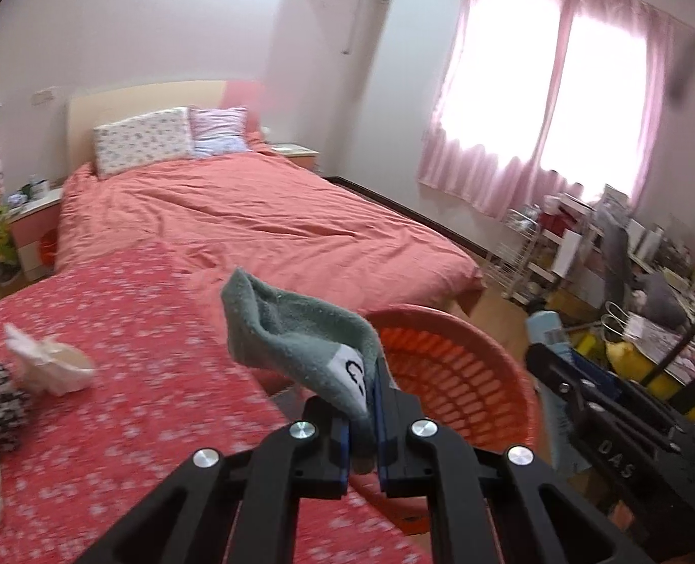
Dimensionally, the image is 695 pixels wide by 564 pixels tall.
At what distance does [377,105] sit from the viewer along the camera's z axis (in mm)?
2642

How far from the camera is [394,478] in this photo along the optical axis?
0.060 metres

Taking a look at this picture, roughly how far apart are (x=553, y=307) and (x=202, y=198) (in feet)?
6.470

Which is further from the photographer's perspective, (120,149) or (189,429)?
(120,149)

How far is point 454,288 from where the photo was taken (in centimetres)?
109.1

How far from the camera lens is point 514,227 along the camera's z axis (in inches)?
71.74

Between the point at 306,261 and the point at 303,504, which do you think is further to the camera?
the point at 306,261

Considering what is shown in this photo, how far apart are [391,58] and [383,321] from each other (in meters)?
2.946

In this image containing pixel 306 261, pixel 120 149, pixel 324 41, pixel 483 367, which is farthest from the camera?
pixel 324 41

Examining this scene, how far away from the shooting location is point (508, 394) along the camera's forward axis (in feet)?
1.124

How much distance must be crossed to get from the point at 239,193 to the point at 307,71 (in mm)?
1715

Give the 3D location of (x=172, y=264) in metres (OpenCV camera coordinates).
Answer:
(-0.248, -0.027, 0.391)

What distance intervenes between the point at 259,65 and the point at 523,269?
8.209 feet

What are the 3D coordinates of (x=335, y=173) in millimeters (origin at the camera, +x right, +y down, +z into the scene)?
(-132, -1161, 3195)

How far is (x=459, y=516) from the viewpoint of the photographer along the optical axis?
0.043 metres

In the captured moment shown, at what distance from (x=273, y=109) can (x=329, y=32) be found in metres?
0.926

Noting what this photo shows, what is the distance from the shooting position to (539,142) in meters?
1.718

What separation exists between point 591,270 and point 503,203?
0.851 m

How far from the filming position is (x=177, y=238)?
938mm

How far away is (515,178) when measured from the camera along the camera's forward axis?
1.946 m

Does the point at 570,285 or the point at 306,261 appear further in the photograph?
the point at 570,285

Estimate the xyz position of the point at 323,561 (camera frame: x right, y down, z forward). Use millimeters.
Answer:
(-19, 186, 145)

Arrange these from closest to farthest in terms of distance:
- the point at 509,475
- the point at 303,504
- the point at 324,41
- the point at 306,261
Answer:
the point at 509,475, the point at 303,504, the point at 306,261, the point at 324,41
